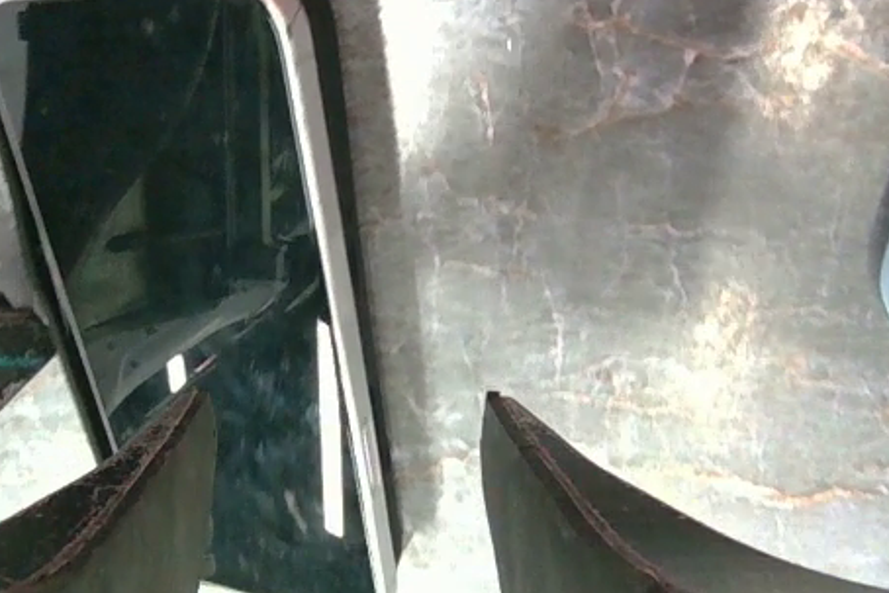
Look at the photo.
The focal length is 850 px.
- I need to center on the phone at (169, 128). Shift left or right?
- Left.
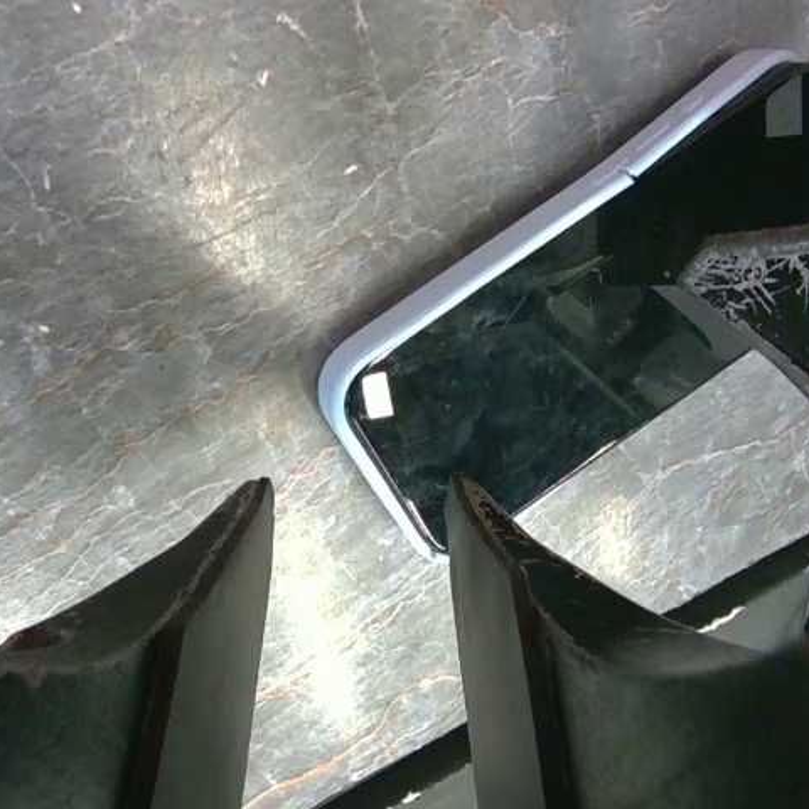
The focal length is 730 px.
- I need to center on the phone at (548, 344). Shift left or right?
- Right.
